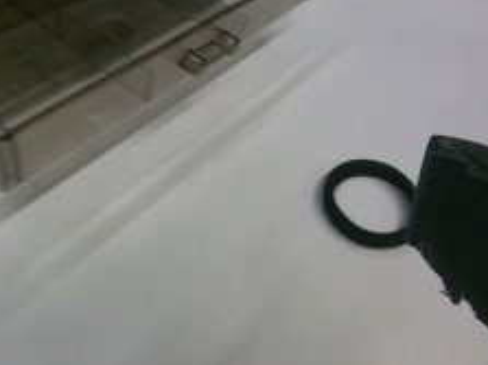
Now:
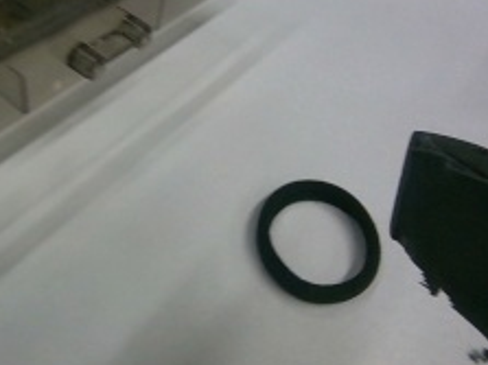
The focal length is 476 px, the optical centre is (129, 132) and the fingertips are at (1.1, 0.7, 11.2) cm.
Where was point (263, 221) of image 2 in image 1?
[328, 187]
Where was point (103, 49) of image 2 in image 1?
[206, 54]
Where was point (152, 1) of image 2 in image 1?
[237, 20]
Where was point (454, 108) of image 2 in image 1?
[485, 111]
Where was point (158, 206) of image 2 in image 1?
[243, 176]
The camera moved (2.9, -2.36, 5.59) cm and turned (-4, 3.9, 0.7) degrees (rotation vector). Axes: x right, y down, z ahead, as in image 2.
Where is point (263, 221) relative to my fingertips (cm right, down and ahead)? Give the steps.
Match in image 1: (328, 187)
Lens distortion: small
With the camera's turn undone = (328, 187) rotated by (4, -3.9, -0.7) degrees = (290, 150)
Disparity in y = 150 - 221 = -71 px
Pixels from centre = 150 - 132 = 18 px
Depth = (focal length × move down - pixels from centre × move ahead) / disparity = (476 × (-2.36) - 18 × 5.59) / (-71) = (-1123.36 - 100.62) / (-71) = -1223.98 / (-71) = 17.2 cm
Right of the camera = (x - centre x) × depth / focal length = (263 - 129) × 17.2 / 476 = 4.8 cm
Down from the camera = (y - centre y) × depth / focal length = (221 - 132) × 17.2 / 476 = 3.2 cm
Offset = (right, down, depth) - fingertips = (4.8, 3.2, 17.2) - (1.1, 0.7, 11.2) = (3.7, 2.5, 6.0) cm
Between the fingers? no
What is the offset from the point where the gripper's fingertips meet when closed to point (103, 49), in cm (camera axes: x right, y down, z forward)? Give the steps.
Match in image 1: (206, 54)
Lens distortion: small
With the camera's turn undone = (206, 54) rotated by (4, -3.9, -0.7) degrees = (173, 19)
Disparity in x = 173 - 103 = 70 px
Pixels from centre = 173 - 129 = 44 px
Depth = (focal length × move right - pixels from centre × move ahead) / disparity = (476 × 2.9 - 44 × 5.59) / 70 = (1380.4 - 245.96) / 70 = 1134.44 / 70 = 16.2 cm
Right of the camera = (x - centre x) × depth / focal length = (103 - 129) × 16.2 / 476 = -0.9 cm
Down from the camera = (y - centre y) × depth / focal length = (49 - 132) × 16.2 / 476 = -2.8 cm
Offset = (right, down, depth) - fingertips = (-0.9, -2.8, 16.2) - (1.1, 0.7, 11.2) = (-2.0, -3.5, 5.0) cm
Between the fingers? no
